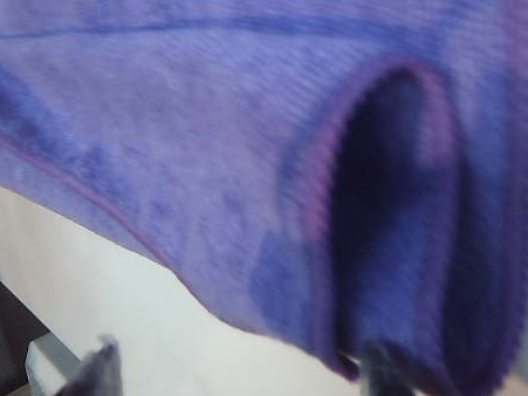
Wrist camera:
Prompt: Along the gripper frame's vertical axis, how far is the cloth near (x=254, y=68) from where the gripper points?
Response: up: 3.0 centimetres

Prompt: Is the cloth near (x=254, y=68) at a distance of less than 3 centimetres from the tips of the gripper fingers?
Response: no

